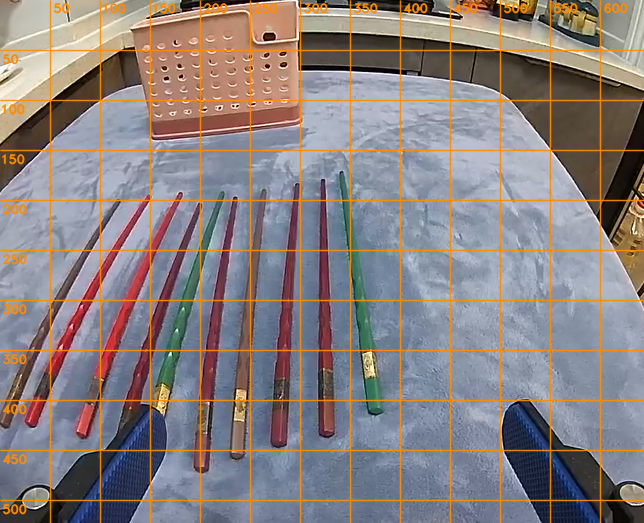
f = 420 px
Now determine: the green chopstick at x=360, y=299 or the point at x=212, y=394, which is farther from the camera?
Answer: the green chopstick at x=360, y=299
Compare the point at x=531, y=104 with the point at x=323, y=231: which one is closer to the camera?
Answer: the point at x=323, y=231
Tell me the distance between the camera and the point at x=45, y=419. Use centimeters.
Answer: around 20.6 cm
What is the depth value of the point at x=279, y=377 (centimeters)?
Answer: around 22.9 cm
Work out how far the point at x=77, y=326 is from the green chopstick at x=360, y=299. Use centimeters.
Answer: around 20.2 cm
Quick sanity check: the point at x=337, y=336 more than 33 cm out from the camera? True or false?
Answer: false
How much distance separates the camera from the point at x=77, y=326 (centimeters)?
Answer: around 26.0 cm
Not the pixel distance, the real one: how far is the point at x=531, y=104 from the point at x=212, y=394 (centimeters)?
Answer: around 97.6 cm
